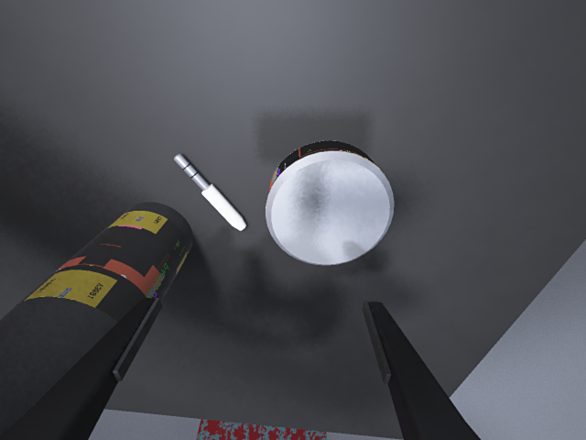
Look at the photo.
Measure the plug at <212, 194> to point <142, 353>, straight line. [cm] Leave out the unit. 22.1
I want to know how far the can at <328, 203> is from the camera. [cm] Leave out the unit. 17.4
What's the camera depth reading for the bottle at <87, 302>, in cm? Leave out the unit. 12.7
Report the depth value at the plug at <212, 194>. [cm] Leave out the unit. 19.9
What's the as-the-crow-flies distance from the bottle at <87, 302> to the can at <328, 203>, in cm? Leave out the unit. 13.6
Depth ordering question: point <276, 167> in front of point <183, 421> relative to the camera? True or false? True
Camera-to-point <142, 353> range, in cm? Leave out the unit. 30.1
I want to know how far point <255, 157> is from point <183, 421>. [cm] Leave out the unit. 242.7
